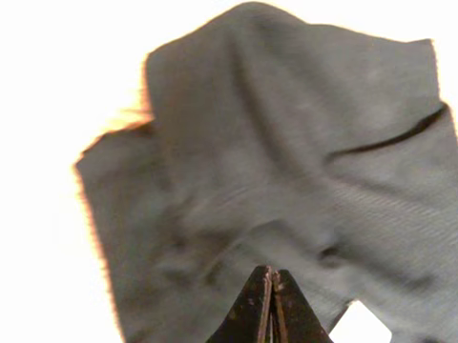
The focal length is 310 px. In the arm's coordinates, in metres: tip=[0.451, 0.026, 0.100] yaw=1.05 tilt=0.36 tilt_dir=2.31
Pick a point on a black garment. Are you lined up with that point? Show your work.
Black garment: at (297, 170)
Spot straight below the gripper: (258, 225)
Offset right in the picture ≈ 0.020 m
Offset up in the picture ≈ 0.028 m
Picture right, in the arm's axes = (cos(yaw), sin(yaw)) = (cos(1.05), sin(1.05)) = (0.498, 0.867)
Picture up, in the arm's axes = (-sin(yaw), cos(yaw)) = (-0.867, 0.498)
Move = offset right × picture right + offset up × picture up = 0.020 × (0.498, 0.867) + 0.028 × (-0.867, 0.498) = (-0.014, 0.031) m
Goal = tip + move = (0.451, 0.026) + (-0.014, 0.031) = (0.437, 0.057) m
Distance to move = √((-0.014)² + 0.031²) = 0.034 m
Lined up (within 0.02 m)? 0.034 ≥ 0.02, so no
